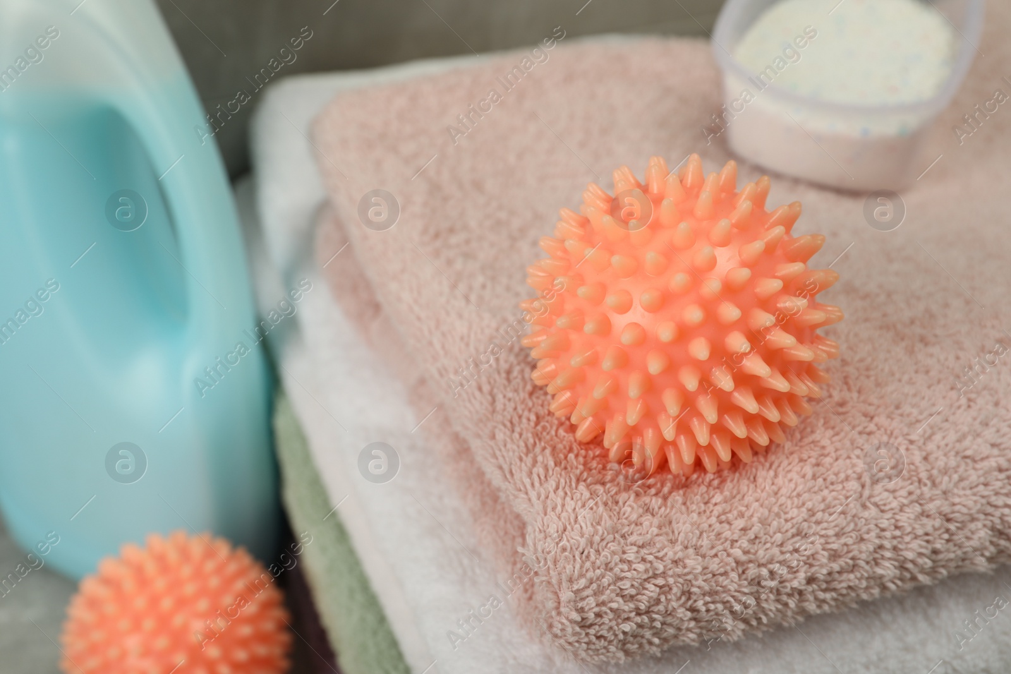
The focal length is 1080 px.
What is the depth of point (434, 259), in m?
0.318
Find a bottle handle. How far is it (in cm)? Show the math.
Pixel: (189, 196)
Opposite edges: (159, 17), (220, 323)
Apparent span = sqrt((220 - 159)^2 + (323 - 17)^2) = 312 px
True span: about 9.5 cm
Distance from the camera = focal length * true span / apparent span = 1080 * 9.5 / 312 = 32.9 cm
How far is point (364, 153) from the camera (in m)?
0.357
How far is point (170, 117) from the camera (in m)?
0.316
